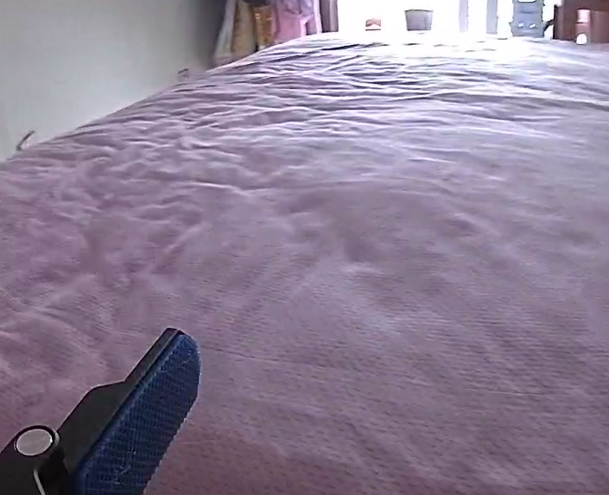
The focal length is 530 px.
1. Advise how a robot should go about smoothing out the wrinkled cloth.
Grasp the cloth gently near an edge and pull it slowly outward until the folds flatten.
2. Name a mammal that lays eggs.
The platypus is a mammal that lays eggs.
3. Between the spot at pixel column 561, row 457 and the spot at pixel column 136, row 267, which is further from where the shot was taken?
the spot at pixel column 136, row 267
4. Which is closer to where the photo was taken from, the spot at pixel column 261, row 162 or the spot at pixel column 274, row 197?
the spot at pixel column 274, row 197
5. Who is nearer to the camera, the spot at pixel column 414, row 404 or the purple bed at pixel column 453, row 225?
the spot at pixel column 414, row 404
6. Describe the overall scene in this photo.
A wide, wrinkled pinkish-purple cloth fills most of the view, with part of a black and blue gripper at the lower left. A pale wall runs along the left side, and some fabric hangs near the far end. Bright light comes in at the back, where a few indistinct objects can be seen.
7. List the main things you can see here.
A wrinkled pinkish-purple cloth, a black and blue gripper finger, a pale wall, hanging fabric and some indistinct objects in the bright background.
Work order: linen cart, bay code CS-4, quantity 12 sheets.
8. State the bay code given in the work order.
The bay code is CS-4.
